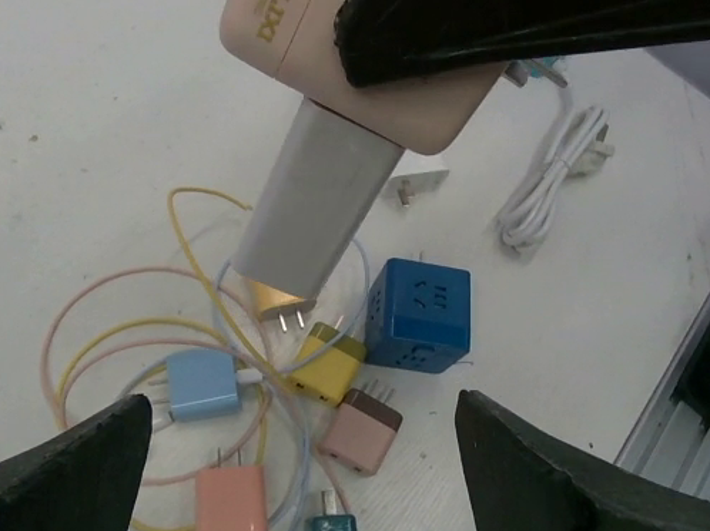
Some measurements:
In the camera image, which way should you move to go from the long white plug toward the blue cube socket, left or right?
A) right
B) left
A
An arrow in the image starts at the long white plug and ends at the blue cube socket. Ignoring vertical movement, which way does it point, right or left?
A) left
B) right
B
